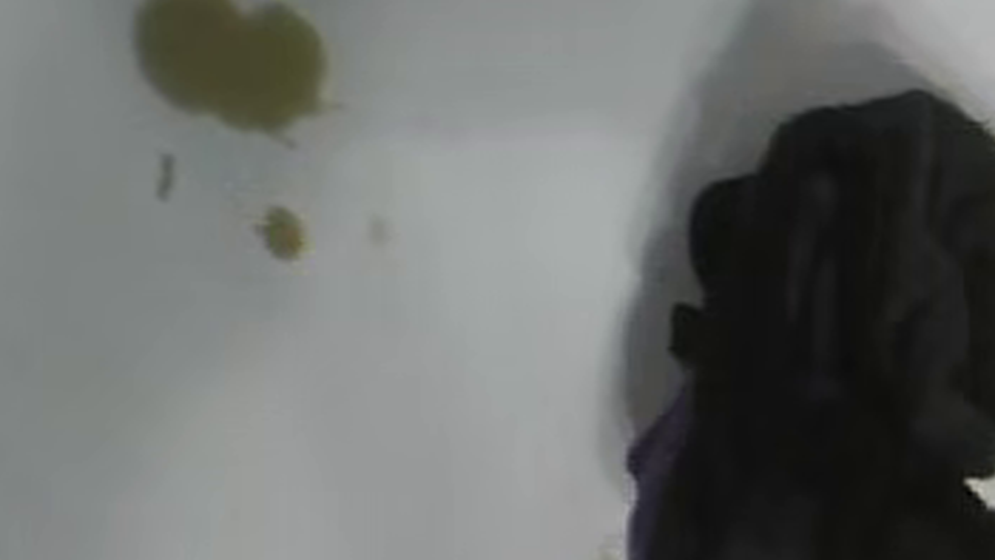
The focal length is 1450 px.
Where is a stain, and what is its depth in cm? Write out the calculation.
Location: (243, 66)
Edge pixels: (136, 28), (321, 85)
Span in the image = √((321 − 136)² + (85 − 28)²) = 194 px
Physical span ≈ 4.0 cm
Depth = focal length × physical span / span in the image = 1450 × 4.0 / 194 = 29.9 cm
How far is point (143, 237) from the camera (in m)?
0.30
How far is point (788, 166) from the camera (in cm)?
22.2
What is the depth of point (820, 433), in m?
0.21
